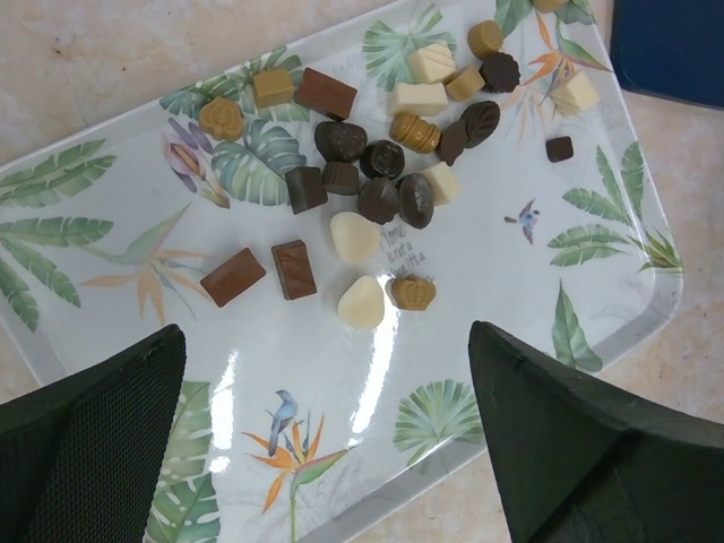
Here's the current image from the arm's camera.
From the viewpoint of this photo, the chocolate seen at <381, 198> is 312 mm away.
The direct distance between point <428, 234> and the chocolate seen at <381, 198> works out to 55 mm.
The distance between the lens and point <327, 83> is 307 mm.
The distance from point <343, 83> to point <384, 207> is 91 mm.
Point <384, 207> and point <660, 129> differ in depth, and the closer of them is point <384, 207>.
The Euclidean distance from point <327, 83> to point <660, 129> measures 294 mm.
The depth of point <447, 50> is 335 mm.
Looking through the camera, point <343, 83> is about 327 mm away.
